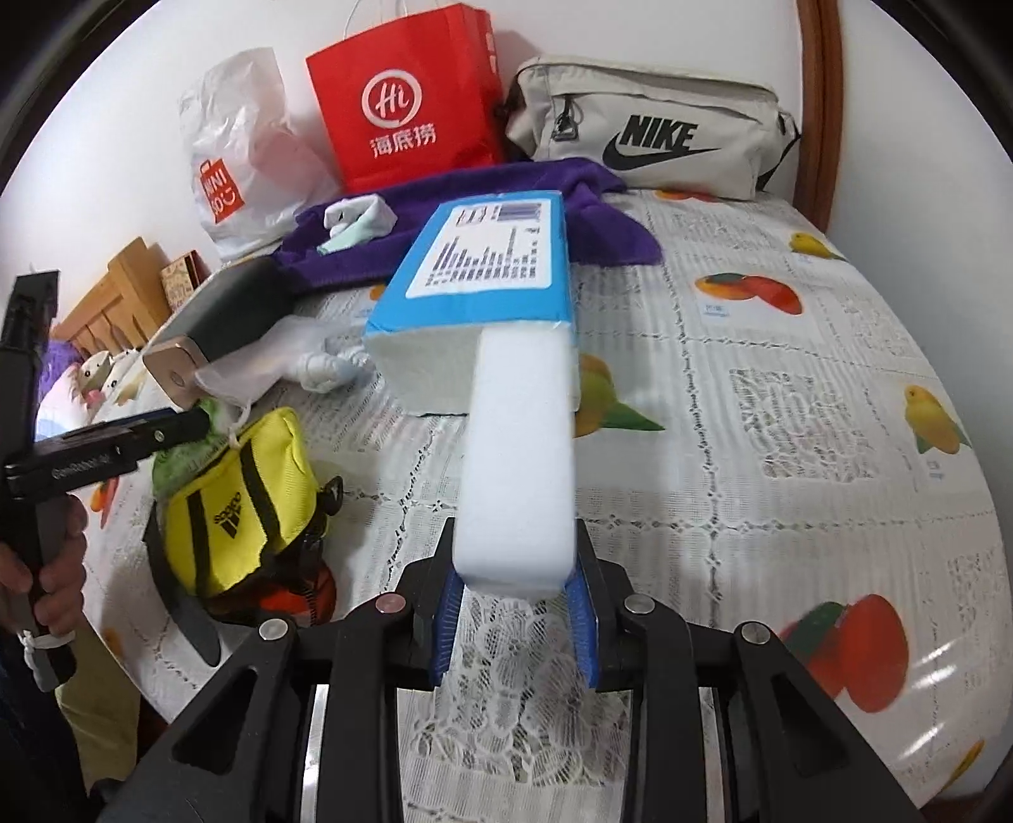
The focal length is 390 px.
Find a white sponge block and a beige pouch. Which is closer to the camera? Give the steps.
White sponge block: pixel (518, 455), depth ~ 10.3 cm
Beige pouch: pixel (653, 130), depth ~ 32.5 cm
Compare the depths: 10.3 < 32.5
Closer: white sponge block
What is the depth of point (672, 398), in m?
0.178
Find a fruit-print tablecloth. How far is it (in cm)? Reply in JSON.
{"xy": [792, 391], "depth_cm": 17.0}
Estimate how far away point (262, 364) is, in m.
0.222
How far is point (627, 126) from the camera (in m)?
0.329
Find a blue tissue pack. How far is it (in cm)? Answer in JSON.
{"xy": [487, 259], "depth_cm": 17.0}
